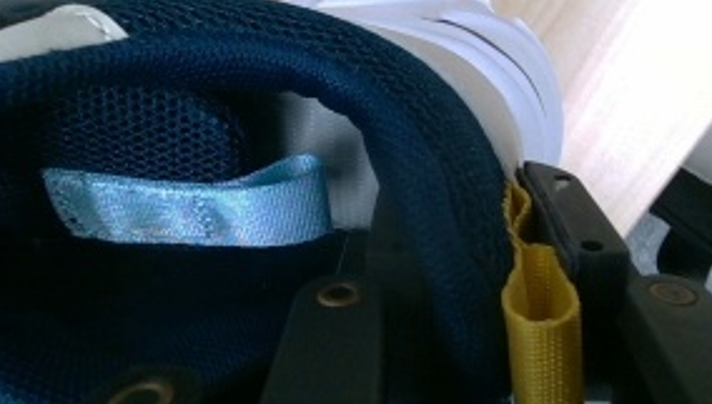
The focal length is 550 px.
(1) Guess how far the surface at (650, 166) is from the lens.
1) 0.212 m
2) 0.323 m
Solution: 1)
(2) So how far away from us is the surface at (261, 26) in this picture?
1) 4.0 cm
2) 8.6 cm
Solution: 2)
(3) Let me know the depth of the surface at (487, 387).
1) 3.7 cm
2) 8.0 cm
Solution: 2)
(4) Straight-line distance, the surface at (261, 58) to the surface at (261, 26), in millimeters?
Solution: 5 mm
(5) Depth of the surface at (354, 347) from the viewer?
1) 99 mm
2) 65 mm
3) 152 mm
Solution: 2)
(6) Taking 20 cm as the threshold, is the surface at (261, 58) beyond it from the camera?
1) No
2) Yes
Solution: 1)
